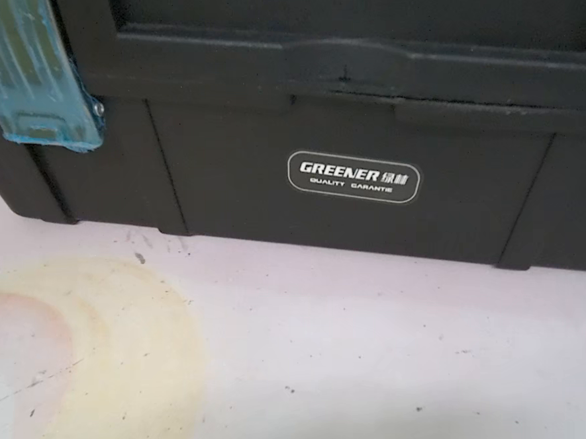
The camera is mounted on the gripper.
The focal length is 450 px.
The depth of pixel x=304, y=140 is 7.5 inches.
The straight-line distance between pixel x=282, y=122 and pixel x=340, y=45 is 1.5 inches.
Of the pair pixel x=70, y=299 and pixel x=282, y=122, the one farther out is pixel x=70, y=299.
Along the camera's viewing axis, pixel x=385, y=376 is 7.5 inches out.
Along the camera's viewing axis, pixel x=221, y=331 is 8.4 inches out.
Pixel x=221, y=331 and pixel x=179, y=45 are 4.6 inches apart.
The depth at pixel x=179, y=45 is 6.6 inches.
Measured from the camera, pixel x=340, y=45 is 6.3 inches away.
